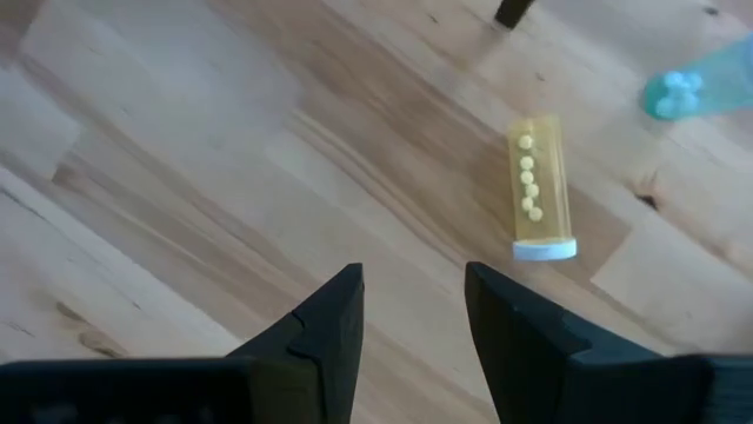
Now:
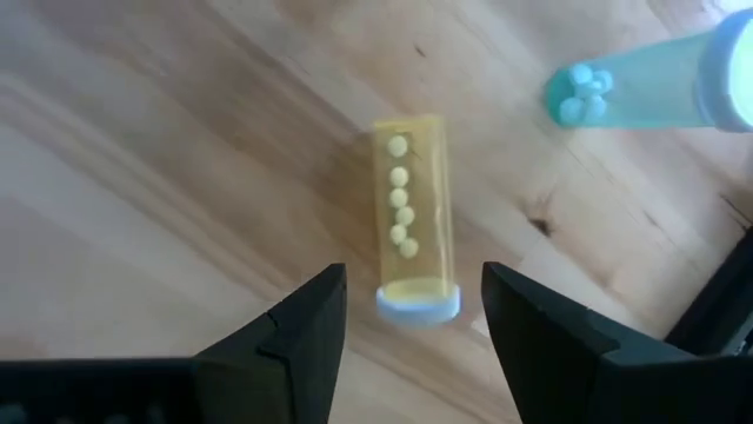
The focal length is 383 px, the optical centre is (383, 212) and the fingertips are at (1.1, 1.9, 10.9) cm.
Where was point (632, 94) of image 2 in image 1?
[722, 86]
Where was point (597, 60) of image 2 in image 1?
[686, 67]
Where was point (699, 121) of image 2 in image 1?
out of view
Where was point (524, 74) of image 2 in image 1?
[623, 85]
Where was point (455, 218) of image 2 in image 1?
[571, 193]
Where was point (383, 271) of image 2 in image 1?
[517, 230]
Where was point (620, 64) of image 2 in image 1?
[706, 64]
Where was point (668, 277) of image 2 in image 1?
out of view
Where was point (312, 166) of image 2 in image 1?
[466, 160]
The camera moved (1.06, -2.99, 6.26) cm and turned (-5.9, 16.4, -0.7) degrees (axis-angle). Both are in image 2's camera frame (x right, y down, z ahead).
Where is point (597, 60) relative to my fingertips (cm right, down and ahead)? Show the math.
Same point in image 1: (686, 67)
Lens distortion: small
With the camera's turn undone = (686, 67) rotated by (5.9, -16.4, 0.7) degrees = (547, 50)
Parallax in x = 547 - 597 = -50 px
Pixels from centre = 547 - 383 = 164 px
Depth = (focal length * move right - pixels from centre * move ahead) / parallax = (383 * 1.06 - 164 * 6.26) / (-50) = (405.98 - 1026.64) / (-50) = -620.66 / (-50) = 12.4 cm
Right of the camera = (x - centre x) * depth / focal length = (597 - 383) * 12.4 / 383 = 6.9 cm
Down from the camera = (y - centre y) * depth / focal length = (60 - 212) * 12.4 / 383 = -4.9 cm
Offset = (right, down, depth) - fingertips = (6.9, -4.9, 12.4) - (1.1, 1.9, 10.9) = (5.8, -6.8, 1.5) cm
Would closing now pinch that exact spot? no
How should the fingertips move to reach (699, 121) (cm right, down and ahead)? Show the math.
Same point in image 1: out of view, so can't triangulate
Depth: about 9.3 cm
Right of the camera: about 7.8 cm
Down from the camera: about -2.2 cm
Offset = (right, down, depth) - fingertips = (7.8, -2.2, 9.3) - (1.1, 1.9, 10.9) = (6.7, -4.1, -1.6) cm
Would closing now pinch that exact spot? no
